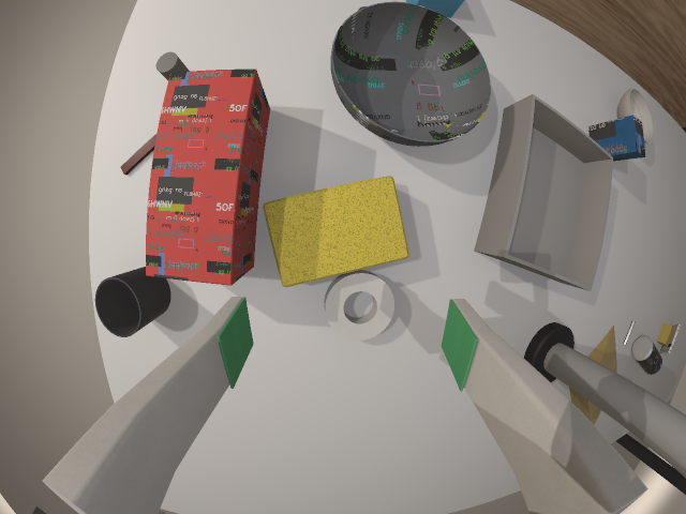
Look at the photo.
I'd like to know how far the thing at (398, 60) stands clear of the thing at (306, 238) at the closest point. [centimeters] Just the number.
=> 3.0
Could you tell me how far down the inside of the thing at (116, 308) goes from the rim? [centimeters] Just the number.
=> 5.8
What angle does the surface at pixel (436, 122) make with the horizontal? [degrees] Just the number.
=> 40
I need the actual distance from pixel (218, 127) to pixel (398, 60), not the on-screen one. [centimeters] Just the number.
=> 20.5
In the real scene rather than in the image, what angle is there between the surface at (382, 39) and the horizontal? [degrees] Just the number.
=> 48
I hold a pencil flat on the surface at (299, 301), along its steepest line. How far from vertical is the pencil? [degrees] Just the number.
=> 90
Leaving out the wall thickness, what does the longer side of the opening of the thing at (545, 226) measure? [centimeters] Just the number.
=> 16.9
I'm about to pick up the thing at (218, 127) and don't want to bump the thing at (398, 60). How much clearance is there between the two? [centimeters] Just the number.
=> 5.8
